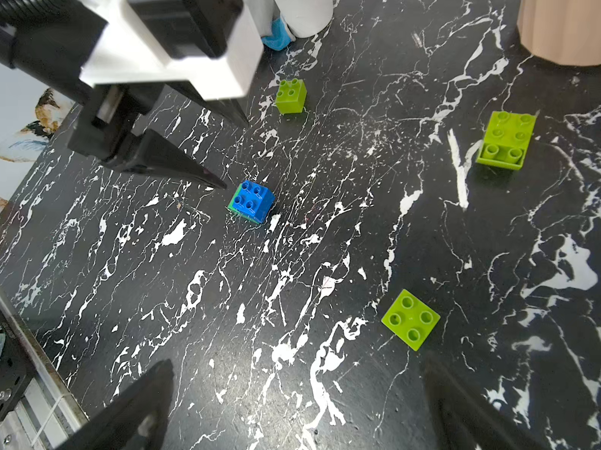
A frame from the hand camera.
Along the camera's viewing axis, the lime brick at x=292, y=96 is 32 cm out.
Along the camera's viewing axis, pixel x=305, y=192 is 30 cm out.
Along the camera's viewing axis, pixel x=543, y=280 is 20 cm out.
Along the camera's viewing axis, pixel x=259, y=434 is 23 cm out.
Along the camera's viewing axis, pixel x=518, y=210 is 22 cm out.
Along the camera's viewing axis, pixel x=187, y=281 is 31 cm out.
